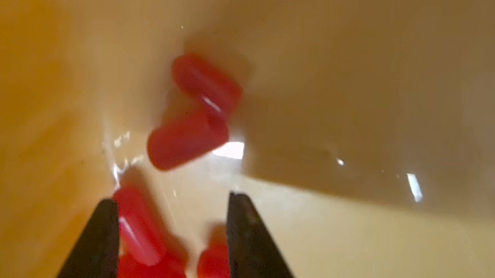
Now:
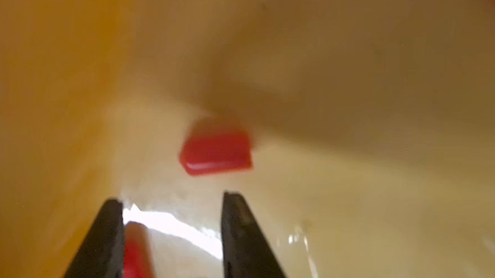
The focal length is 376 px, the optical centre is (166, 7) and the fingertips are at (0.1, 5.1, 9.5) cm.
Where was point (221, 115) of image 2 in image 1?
[210, 27]
